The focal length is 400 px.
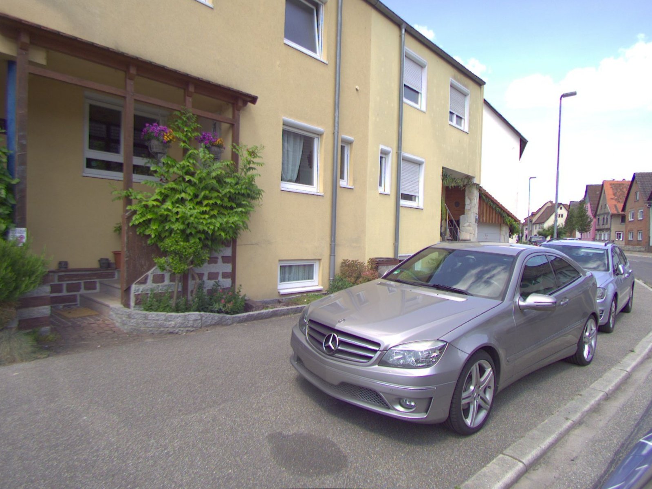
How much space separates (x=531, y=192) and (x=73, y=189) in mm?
47619

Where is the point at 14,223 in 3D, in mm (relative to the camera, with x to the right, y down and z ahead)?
(-4268, -281, 5558)

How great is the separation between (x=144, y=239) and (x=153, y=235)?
132 mm

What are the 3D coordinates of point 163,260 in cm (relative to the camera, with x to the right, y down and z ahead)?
(-218, 20, 545)

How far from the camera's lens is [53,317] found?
553 centimetres

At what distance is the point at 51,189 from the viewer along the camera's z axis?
6264mm

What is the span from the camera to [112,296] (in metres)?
6.15

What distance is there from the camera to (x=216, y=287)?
21.0ft

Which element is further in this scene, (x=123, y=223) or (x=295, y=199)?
(x=295, y=199)

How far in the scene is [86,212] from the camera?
21.7 feet

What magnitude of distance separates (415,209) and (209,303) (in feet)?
23.1

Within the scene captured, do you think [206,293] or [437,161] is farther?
[437,161]

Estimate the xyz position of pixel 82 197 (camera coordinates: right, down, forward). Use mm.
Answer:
(-3947, -733, 6586)

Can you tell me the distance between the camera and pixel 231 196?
637cm

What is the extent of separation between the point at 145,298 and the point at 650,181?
67.0 metres

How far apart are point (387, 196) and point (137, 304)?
21.8 feet

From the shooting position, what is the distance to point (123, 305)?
550 cm

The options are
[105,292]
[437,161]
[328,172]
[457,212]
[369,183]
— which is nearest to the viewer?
[105,292]

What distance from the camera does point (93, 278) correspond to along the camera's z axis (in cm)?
657

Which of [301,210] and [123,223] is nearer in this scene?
[123,223]

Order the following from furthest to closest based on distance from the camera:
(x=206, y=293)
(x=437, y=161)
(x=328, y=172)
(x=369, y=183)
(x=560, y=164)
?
(x=560, y=164) → (x=437, y=161) → (x=369, y=183) → (x=328, y=172) → (x=206, y=293)

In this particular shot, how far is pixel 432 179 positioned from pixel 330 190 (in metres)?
4.60

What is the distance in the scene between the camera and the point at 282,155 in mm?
7893
